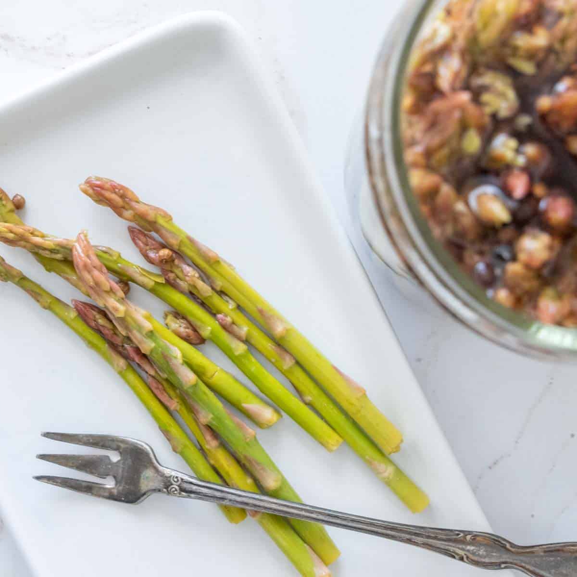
### what's the real distance the fork tine at (88,440) to the spot at (576,9)
157mm.

### Report the point-to-point distance between the spot at (336,144) and the asparagus spear at (185,309).
60mm.

### Can you tell how far the asparagus spear at (185,309) is from the camera?
291mm.

